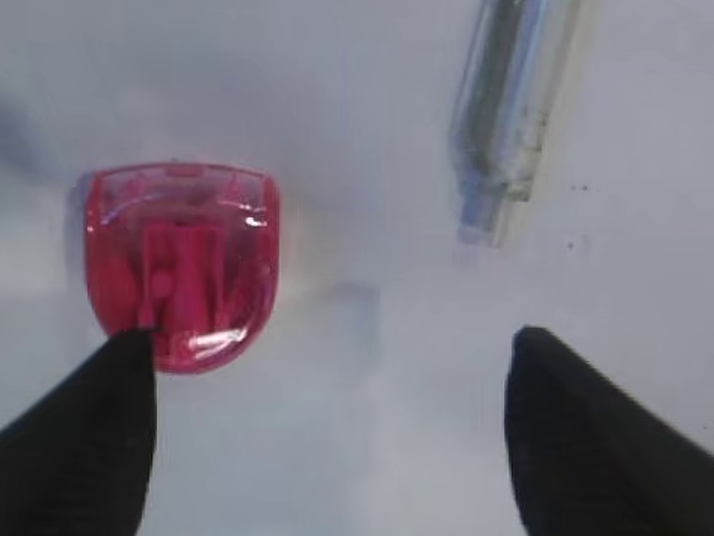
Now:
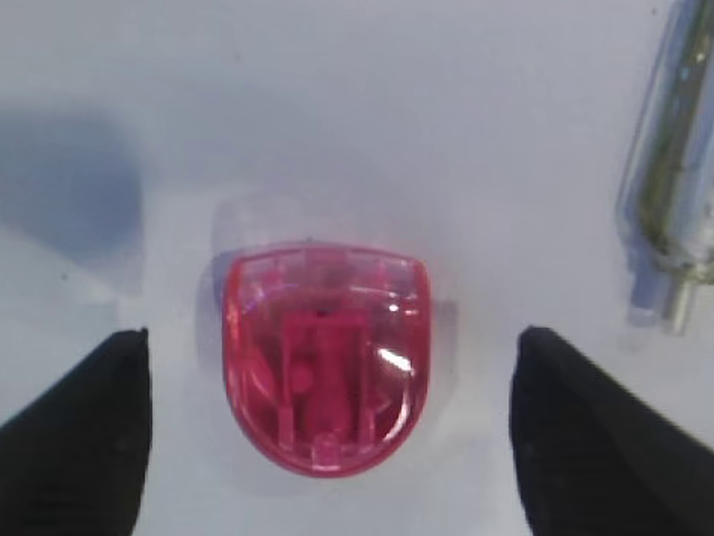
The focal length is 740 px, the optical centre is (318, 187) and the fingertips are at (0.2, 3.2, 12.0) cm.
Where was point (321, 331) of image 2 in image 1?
[179, 239]
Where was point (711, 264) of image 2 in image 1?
[524, 184]
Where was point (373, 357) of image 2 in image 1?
[228, 262]
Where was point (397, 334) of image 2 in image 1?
[250, 241]
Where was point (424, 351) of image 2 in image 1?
[274, 258]
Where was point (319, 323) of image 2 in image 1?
[177, 232]
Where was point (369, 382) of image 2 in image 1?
[224, 285]
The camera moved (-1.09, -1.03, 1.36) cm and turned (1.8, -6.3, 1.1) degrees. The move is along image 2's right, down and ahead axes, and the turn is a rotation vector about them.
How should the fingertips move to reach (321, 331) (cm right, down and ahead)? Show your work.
In image 1: (179, 239)
Lens distortion: small
Corrected for the turn = (179, 239) rotated by (-1.8, 6.3, -1.1) degrees = (263, 263)
Disparity in y = 263 - 331 = -68 px
Pixels from centre = 263 - 187 = 76 px
Depth = (focal length * move down - pixels from centre * move ahead) / disparity = (740 * (-1.03) - 76 * 1.36) / (-68) = (-762.2 - 103.36) / (-68) = -865.56 / (-68) = 12.7 cm
Right of the camera = (x - centre x) * depth / focal length = (321 - 318) * 12.7 / 740 = 0.1 cm
Down from the camera = (y - centre y) * depth / focal length = (331 - 187) * 12.7 / 740 = 2.5 cm
From the fingertips = (right, down, depth) - fingertips = (0.1, 2.5, 12.7) - (0.2, 3.2, 12.0) = (-0.1, -0.7, 0.7) cm
Between the fingers? maybe
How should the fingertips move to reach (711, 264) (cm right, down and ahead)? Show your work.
In image 1: (524, 184)
Lens distortion: small
Corrected for the turn = (524, 184) rotated by (-1.8, 6.3, -1.1) degrees = (615, 203)
Disparity in x = 615 - 711 = -96 px
Pixels from centre = 615 - 318 = 297 px
Depth = (focal length * move right - pixels from centre * move ahead) / disparity = (740 * (-1.09) - 297 * 1.36) / (-96) = (-806.6 - 403.92) / (-96) = -1210.52 / (-96) = 12.6 cm
Right of the camera = (x - centre x) * depth / focal length = (711 - 318) * 12.6 / 740 = 6.7 cm
Down from the camera = (y - centre y) * depth / focal length = (264 - 187) * 12.6 / 740 = 1.3 cm
From the fingertips = (right, down, depth) - fingertips = (6.7, 1.3, 12.6) - (0.2, 3.2, 12.0) = (6.5, -1.9, 0.6) cm
Between the fingers? no
